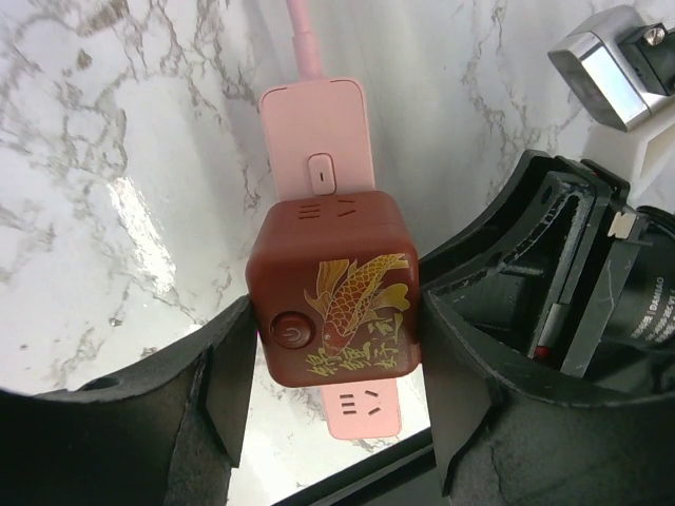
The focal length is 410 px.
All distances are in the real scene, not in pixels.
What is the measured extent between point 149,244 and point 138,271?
0.052 feet

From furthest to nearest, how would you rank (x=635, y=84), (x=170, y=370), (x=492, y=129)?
(x=492, y=129) > (x=635, y=84) > (x=170, y=370)

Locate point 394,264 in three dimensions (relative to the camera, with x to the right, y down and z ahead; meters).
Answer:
(0.016, 0.003, 0.130)

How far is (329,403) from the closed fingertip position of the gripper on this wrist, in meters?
0.11

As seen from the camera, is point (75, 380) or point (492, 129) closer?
point (75, 380)

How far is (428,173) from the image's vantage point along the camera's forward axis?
24.7 cm

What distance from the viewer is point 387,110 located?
230 mm

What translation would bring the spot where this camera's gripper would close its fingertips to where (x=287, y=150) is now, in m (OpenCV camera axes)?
(-0.022, -0.062, 0.024)

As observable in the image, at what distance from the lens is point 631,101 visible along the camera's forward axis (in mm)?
153

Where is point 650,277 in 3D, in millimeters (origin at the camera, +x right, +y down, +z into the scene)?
(124, 9, 165)

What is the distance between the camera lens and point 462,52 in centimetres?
23.3

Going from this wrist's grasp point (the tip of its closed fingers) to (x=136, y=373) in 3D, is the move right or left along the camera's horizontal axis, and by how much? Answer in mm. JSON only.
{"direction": "left", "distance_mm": 40}

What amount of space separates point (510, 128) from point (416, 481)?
10.23 inches

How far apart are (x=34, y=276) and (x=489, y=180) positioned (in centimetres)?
25.9

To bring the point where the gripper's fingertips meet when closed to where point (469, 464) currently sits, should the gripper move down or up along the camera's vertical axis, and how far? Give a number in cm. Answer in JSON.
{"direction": "down", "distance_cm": 2.8}

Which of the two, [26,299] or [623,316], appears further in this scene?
[26,299]

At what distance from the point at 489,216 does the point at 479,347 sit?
127 millimetres

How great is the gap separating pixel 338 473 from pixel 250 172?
0.709 feet

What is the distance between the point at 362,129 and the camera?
170 mm

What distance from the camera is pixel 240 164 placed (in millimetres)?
216

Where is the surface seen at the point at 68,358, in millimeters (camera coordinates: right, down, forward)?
(-147, 56, 218)

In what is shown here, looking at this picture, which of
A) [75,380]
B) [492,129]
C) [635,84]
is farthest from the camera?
[492,129]

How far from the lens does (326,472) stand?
286 mm

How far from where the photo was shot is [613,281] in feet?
0.52

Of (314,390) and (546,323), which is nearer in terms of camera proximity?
(546,323)

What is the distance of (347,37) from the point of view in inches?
8.42
